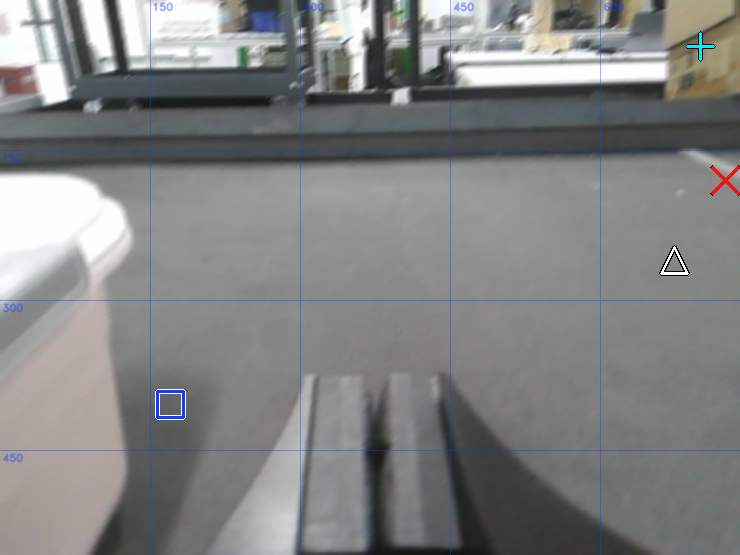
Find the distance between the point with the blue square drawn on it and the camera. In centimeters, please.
36.7 centimeters.
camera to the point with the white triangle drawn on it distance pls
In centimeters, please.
53.4 centimeters.
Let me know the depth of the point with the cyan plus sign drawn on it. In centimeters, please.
110.2 centimeters.
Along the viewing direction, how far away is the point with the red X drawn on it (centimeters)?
76.3 centimeters.
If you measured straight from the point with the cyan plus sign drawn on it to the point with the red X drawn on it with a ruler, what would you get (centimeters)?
48.2 centimeters.
